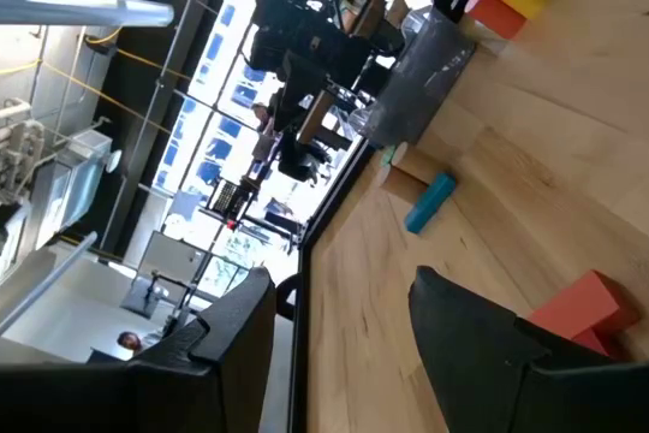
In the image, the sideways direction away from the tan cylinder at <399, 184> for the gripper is left.
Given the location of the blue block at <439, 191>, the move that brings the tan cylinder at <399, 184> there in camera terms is 26 millimeters to the right, 13 millimeters down and 62 millimeters back.
